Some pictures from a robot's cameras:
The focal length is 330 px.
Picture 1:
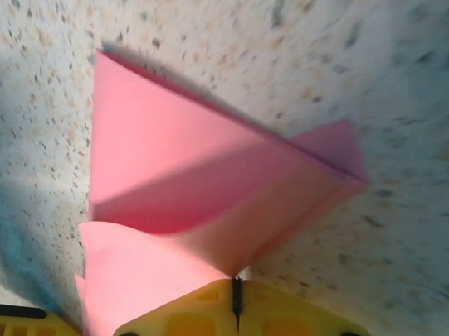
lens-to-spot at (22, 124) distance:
5.5 in.
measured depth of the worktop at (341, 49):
2.5 in.
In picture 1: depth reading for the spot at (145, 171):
4.1 in.
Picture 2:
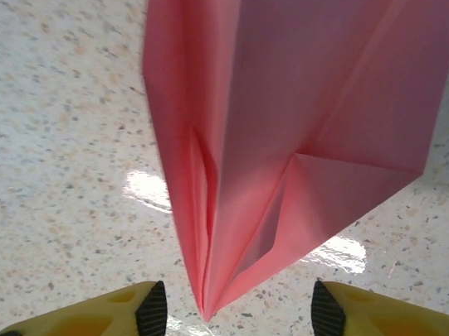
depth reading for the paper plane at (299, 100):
4.9 in.
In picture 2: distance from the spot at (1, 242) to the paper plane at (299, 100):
7.9 in.
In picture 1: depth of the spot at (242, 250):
3.6 in.
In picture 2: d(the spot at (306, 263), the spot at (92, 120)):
4.8 in.
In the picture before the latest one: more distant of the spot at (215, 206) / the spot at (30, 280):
The spot at (30, 280).
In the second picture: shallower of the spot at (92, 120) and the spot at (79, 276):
The spot at (92, 120).
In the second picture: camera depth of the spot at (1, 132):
7.1 in.
